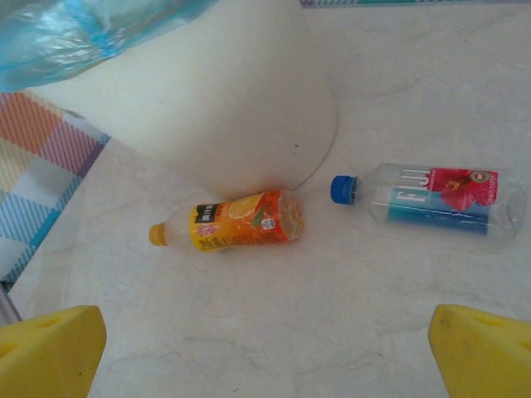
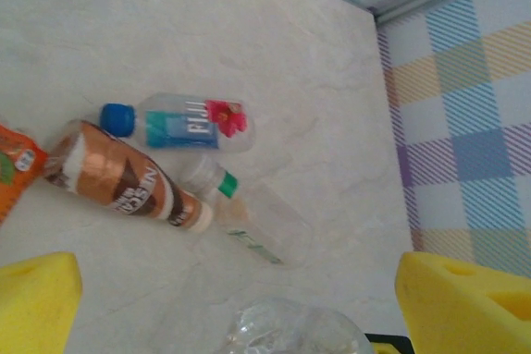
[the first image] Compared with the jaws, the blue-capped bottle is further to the right in the image.
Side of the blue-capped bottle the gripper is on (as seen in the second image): right
